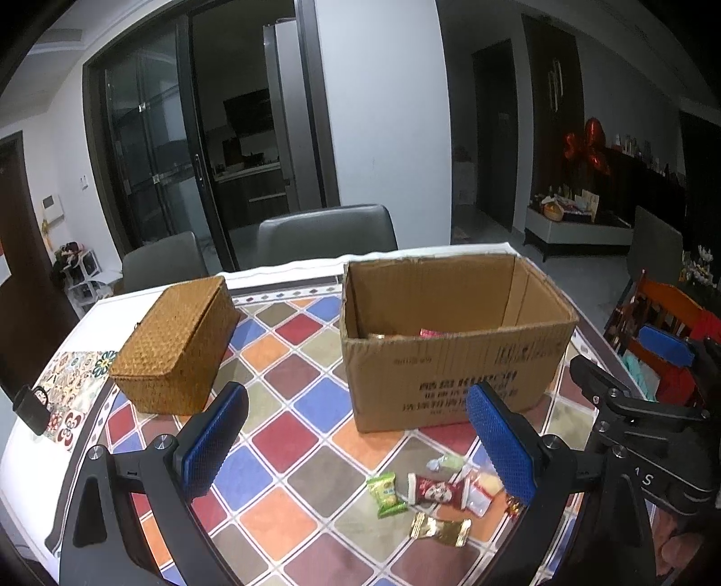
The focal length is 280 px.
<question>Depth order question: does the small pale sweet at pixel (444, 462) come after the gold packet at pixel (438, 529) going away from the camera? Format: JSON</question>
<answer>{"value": true}</answer>
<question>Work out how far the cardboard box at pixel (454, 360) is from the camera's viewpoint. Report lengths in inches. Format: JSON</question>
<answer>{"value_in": 8.9}</answer>
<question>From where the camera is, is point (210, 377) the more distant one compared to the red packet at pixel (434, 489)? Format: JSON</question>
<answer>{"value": true}</answer>
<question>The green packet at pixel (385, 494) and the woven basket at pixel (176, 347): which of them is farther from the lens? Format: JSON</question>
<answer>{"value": "woven basket"}</answer>
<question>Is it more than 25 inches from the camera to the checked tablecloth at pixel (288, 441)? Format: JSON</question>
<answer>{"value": false}</answer>
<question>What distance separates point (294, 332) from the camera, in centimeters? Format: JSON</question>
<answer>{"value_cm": 47.7}</answer>
